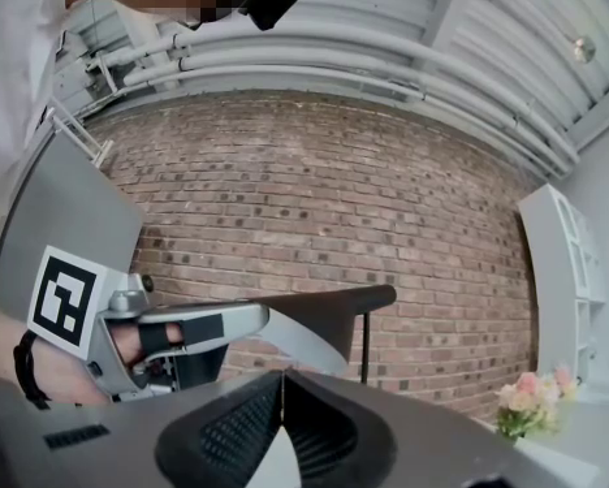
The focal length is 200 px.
**How much distance lies between the surface at x=284, y=141 and the surface at x=294, y=96, point to point?**
0.474 metres

**How much distance lies between the surface at x=350, y=107 and the surface at x=365, y=267, point to point?**
1.071 metres

**How much distance lies between the surface at x=365, y=357 and the surface at x=411, y=266, point to point?**
0.597 metres

**How far is the surface at x=294, y=96 from me, looking through this camera?**
1.163 metres

**Tell me if the surface at x=365, y=357 is beyond 0.67 metres from the camera. Answer yes or no.**
no

**Where along the depth axis is the surface at x=411, y=266, counting from the camera?**
0.796 metres

**Ranking the surface at x=365, y=267 and the surface at x=281, y=86 by distance from the camera, which comes out farther?**
the surface at x=281, y=86

